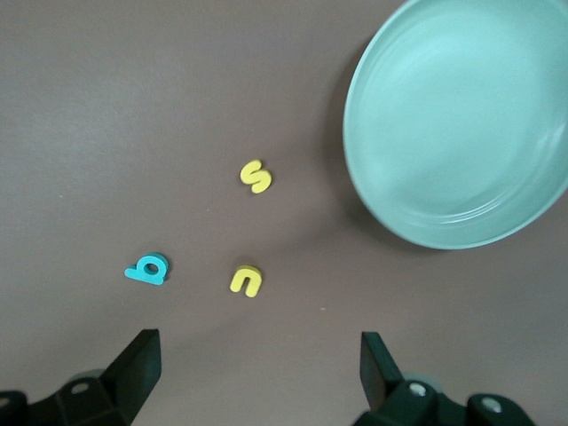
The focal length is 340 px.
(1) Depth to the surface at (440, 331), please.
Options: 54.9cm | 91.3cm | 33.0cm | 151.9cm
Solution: 33.0cm
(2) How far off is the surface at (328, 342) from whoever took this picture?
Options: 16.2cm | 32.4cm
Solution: 32.4cm
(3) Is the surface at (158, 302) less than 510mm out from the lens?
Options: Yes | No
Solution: Yes
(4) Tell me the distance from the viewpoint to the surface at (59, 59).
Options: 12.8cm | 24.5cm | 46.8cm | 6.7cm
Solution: 24.5cm
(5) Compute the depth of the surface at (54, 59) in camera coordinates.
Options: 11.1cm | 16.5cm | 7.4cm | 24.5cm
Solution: 24.5cm
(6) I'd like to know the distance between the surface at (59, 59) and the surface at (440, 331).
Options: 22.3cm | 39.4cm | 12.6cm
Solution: 39.4cm
